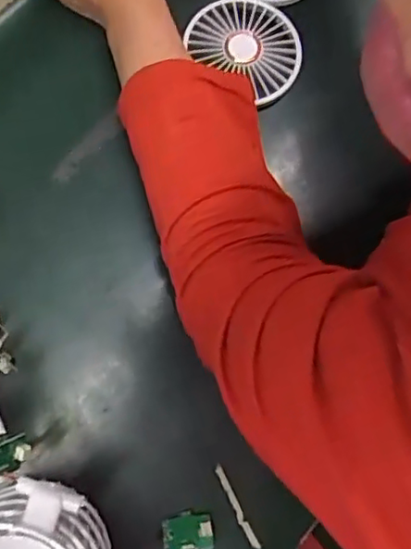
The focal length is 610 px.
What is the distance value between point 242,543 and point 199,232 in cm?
19.9

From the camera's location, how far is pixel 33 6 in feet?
1.41

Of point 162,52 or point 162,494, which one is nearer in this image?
point 162,494

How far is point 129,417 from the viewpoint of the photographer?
41.0 cm

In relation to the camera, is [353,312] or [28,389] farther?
[28,389]

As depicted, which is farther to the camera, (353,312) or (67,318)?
(67,318)

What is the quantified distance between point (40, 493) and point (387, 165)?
0.33 meters

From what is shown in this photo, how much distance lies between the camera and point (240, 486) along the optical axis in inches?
16.14

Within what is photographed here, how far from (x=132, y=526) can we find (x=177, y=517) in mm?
29

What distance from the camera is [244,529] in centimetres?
40.3

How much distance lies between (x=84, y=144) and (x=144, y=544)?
0.877 feet

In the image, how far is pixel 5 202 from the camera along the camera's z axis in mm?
435

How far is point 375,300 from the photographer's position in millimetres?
230

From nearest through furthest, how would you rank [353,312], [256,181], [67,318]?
[353,312], [256,181], [67,318]

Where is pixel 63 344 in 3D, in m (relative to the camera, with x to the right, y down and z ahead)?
(-0.099, 0.048, 0.421)

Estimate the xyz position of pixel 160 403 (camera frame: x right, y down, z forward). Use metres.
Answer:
(-0.031, 0.086, 0.417)

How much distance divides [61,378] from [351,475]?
258 millimetres

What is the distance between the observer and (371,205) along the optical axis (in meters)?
0.46

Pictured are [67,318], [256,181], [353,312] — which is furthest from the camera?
[67,318]

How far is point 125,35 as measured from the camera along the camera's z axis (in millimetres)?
433

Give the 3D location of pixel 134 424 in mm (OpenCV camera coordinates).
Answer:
(-47, 98, 409)

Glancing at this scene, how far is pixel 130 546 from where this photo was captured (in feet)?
1.27

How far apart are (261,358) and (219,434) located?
0.519 feet
